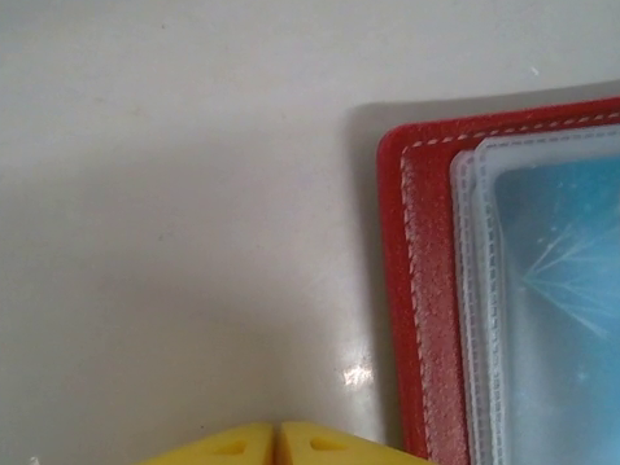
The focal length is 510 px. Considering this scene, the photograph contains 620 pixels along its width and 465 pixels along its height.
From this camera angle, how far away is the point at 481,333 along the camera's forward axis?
8.9cm

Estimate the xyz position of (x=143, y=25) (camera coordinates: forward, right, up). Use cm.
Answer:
(7.2, -2.4, 3.0)

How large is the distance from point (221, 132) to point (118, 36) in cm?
2.0

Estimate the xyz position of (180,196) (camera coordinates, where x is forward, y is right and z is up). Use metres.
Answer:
(0.076, -0.019, 0.005)

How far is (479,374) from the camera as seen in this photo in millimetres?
90

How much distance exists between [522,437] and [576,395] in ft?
0.042

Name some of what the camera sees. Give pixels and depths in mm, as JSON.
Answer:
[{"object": "blue card", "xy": [596, 354], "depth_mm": 95}, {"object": "open card holder", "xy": [427, 315], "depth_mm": 87}, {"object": "desk", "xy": [91, 172], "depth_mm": 72}]

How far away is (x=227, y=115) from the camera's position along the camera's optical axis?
0.076m

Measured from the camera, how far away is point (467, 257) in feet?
0.286

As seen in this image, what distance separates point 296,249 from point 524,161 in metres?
0.041

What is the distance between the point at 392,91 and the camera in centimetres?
8.2

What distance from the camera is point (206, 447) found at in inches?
2.94

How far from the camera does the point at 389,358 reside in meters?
0.088

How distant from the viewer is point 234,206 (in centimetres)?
7.8

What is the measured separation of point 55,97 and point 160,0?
2.0 centimetres
